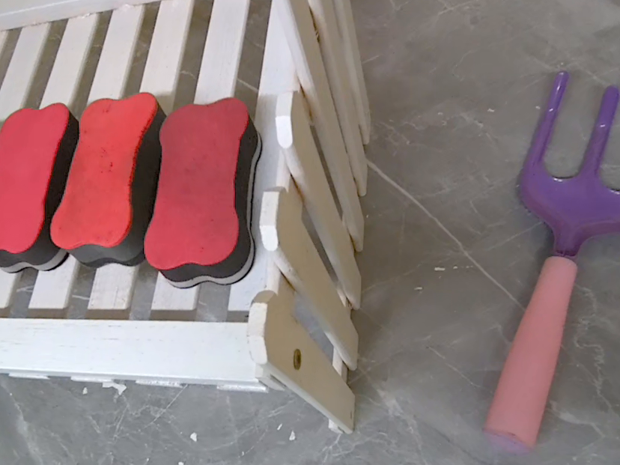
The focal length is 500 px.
Of the two, point x=269, y=333 and point x=205, y=11, which is closest to the camera?
Answer:
It's point x=269, y=333.
Estimate how far from the lens point x=382, y=18 is. Use m.
Answer:
It's roughly 0.424 m from the lens.
Let me know the depth of point x=169, y=61. Use m.
Answer:
The depth is 0.261 m.
what is distance of point x=84, y=11 to the camera
Use m.
Answer:
Depth: 0.294 m.
